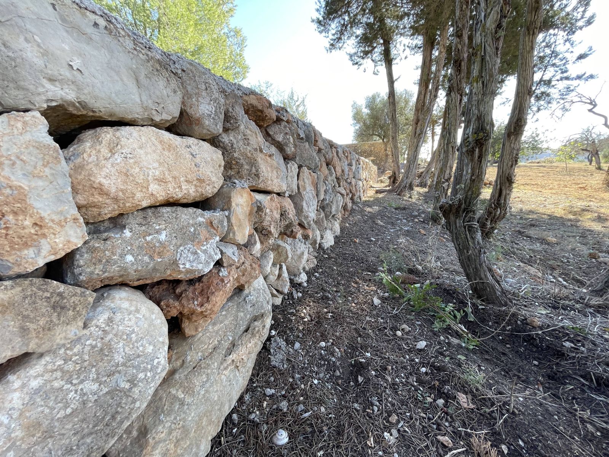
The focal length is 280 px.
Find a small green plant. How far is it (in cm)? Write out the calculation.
Pixel: (431, 305)
Endpoints: (380, 272), (478, 342)
Size in pixels = √((478 - 380)² + (342 - 272)²) = 120 px
Real size ≈ 60.0 cm
Distance from the camera = focal length × real size / size in pixels = 280 × 60.0 / 120 = 140.0 cm
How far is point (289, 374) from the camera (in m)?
1.156
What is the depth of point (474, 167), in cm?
143.2
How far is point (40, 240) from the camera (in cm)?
75.7
